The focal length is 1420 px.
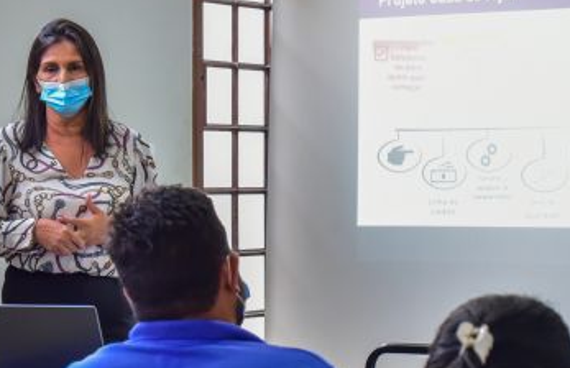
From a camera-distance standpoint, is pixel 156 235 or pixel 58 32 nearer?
pixel 156 235

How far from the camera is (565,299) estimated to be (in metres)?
5.53

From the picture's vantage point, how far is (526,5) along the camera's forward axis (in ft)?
18.4

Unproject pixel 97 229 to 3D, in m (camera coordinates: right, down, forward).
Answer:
(-0.54, 0.13, 4.15)

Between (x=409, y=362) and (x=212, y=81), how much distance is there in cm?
148

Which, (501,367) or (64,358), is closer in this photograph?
(501,367)

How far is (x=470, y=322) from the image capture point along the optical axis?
1533mm

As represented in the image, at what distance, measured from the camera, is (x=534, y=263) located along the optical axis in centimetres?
558

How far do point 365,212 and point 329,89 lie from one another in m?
0.55

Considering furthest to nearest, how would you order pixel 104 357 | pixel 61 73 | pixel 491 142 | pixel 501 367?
pixel 491 142
pixel 61 73
pixel 104 357
pixel 501 367

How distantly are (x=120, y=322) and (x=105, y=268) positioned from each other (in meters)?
0.17

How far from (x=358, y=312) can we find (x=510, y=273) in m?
0.68

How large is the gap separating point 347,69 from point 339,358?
1.22 meters

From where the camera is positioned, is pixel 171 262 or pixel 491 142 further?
pixel 491 142

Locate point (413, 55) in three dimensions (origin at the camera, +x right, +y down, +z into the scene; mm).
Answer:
(522, -523, 5811)

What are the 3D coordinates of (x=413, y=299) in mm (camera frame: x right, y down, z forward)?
(526, 475, 5805)

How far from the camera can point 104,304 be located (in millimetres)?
4264

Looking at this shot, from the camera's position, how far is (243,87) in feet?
20.7

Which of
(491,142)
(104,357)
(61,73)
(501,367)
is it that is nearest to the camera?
(501,367)

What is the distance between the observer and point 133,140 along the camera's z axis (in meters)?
4.45

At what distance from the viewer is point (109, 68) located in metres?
5.74

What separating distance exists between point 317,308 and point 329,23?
120 cm

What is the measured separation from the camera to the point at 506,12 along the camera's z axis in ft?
18.5
